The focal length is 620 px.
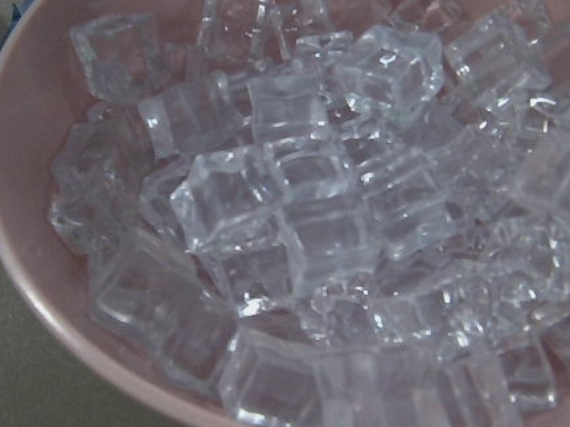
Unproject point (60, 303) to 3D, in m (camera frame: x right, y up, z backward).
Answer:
(-0.050, -0.020, -0.135)

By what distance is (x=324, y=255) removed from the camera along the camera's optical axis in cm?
17.5

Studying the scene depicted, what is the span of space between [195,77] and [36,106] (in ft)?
0.207

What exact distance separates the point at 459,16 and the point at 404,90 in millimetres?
57

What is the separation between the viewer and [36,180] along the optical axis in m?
0.169

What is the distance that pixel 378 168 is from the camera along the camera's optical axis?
191 millimetres

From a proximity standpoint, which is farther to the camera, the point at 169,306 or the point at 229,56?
the point at 229,56

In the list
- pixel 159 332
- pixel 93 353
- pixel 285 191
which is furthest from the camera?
pixel 285 191

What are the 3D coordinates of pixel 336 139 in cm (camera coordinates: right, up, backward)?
(1.6, 2.3, -19.5)

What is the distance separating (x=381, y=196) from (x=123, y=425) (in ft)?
0.378

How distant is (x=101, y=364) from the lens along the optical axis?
0.119 m

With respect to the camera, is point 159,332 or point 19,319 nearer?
point 159,332

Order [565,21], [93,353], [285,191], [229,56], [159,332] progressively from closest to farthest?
[93,353] → [159,332] → [285,191] → [565,21] → [229,56]

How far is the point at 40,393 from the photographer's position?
212 mm

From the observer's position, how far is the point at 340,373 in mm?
153

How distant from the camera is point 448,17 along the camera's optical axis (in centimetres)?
23.6

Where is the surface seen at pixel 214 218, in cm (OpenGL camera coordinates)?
(-2.0, -0.2, -17.5)

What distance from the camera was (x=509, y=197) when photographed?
18.2cm

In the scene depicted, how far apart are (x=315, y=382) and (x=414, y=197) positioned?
0.065 m

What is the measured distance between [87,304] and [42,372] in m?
0.078

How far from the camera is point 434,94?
203 mm

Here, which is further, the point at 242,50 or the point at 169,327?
the point at 242,50

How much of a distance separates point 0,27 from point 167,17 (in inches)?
6.17
